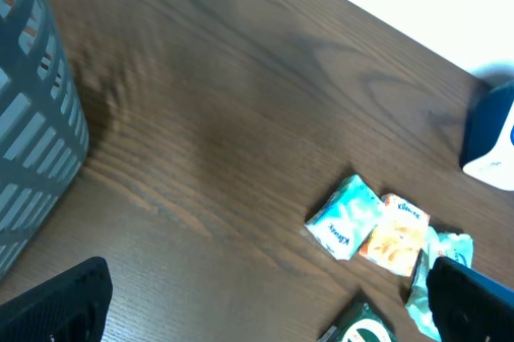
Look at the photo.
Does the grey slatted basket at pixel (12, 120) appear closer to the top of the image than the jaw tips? Yes.
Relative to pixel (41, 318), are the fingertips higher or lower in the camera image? Higher.
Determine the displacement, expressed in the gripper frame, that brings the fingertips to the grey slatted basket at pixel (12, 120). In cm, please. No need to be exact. 12 cm to the left / 2 cm up / 8 cm forward.
